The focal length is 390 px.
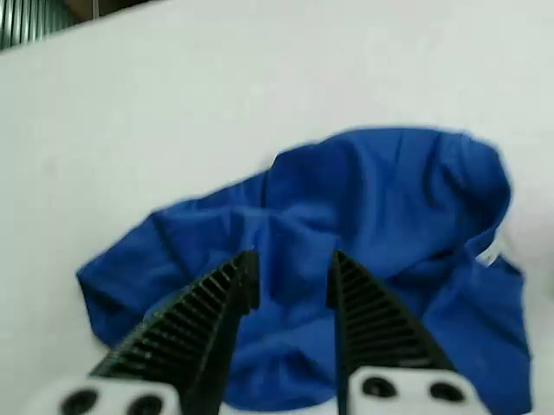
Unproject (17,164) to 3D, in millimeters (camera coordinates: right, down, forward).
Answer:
(-233, -40, 353)

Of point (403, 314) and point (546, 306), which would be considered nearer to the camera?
point (403, 314)

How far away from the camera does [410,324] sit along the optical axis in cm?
9.3

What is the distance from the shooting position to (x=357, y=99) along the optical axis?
1.015 feet

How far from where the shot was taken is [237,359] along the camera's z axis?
236 millimetres

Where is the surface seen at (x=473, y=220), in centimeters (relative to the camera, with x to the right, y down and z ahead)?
(13.1, 0.8, 26.0)

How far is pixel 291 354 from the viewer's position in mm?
237

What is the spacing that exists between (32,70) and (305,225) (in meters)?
0.324

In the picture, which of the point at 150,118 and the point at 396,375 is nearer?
the point at 396,375

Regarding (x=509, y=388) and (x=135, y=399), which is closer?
(x=135, y=399)

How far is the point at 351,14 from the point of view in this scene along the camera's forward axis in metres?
0.339

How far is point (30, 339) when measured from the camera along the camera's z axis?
0.296 meters

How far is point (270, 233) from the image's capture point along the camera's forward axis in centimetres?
27.0

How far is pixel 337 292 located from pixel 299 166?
0.623ft

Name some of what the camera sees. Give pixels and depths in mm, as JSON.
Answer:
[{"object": "blue shirt", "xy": [389, 208], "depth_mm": 271}]

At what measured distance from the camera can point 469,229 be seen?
10.18 inches

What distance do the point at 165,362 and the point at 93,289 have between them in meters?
0.228

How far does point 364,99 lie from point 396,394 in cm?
26.8
